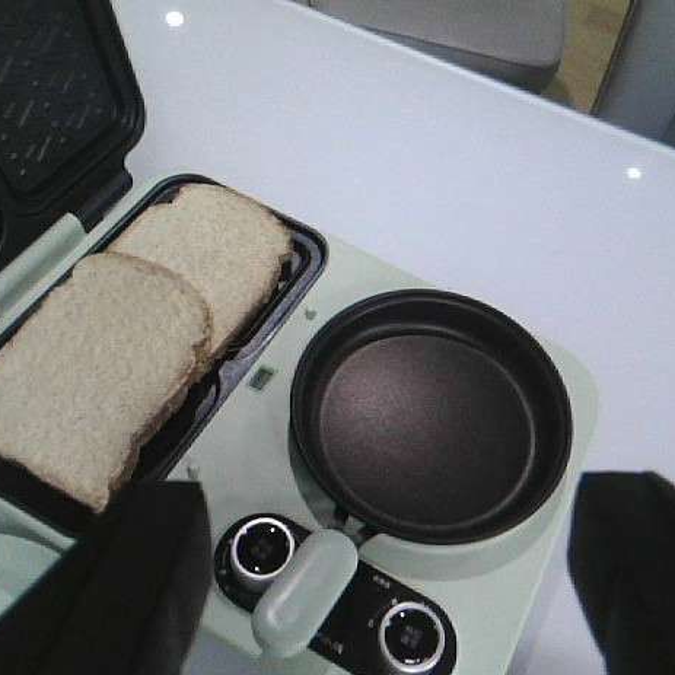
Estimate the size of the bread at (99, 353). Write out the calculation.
Real span ~ 13.0 cm
Edge pixels: (20, 464), (161, 267)
Span in the image = sqrt((161 - 20)**2 + (464 - 267)**2) = 242 px
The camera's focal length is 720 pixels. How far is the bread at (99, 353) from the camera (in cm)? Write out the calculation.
Depth = focal length * real span / span in the image = 720 * 13.0 / 242 = 38.7 cm
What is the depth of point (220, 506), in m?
0.386
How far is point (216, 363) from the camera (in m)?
0.434
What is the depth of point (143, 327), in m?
0.405
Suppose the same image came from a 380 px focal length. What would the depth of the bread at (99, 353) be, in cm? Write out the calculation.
Depth = focal length * real span / span in the image = 380 * 13.0 / 242 = 20.4 cm
